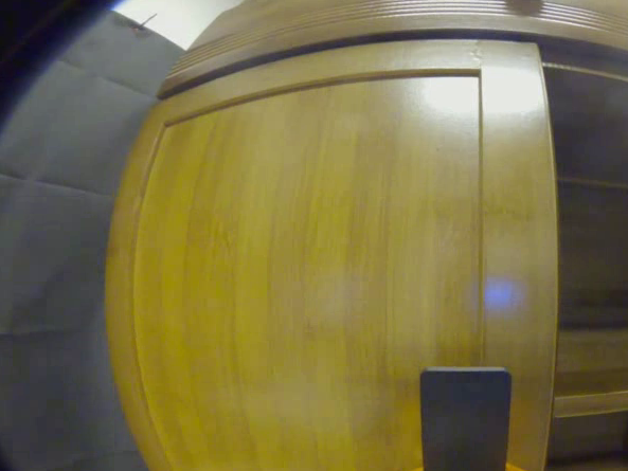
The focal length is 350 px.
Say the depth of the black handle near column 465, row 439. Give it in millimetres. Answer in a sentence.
Measured from the camera, the black handle near column 465, row 439 is 83 mm away.
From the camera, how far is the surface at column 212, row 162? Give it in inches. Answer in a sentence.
The distance from the camera to the surface at column 212, row 162 is 7.8 in.
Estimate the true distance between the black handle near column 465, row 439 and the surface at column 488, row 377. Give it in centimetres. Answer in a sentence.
Measured in 3D, the distance from the black handle near column 465, row 439 to the surface at column 488, row 377 is 2.7 cm.
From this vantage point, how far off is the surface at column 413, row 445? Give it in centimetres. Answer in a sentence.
The depth of the surface at column 413, row 445 is 11.5 cm.
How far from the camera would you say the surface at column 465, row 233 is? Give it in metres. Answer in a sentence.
The depth of the surface at column 465, row 233 is 0.129 m.
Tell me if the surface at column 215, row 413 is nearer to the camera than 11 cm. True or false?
false
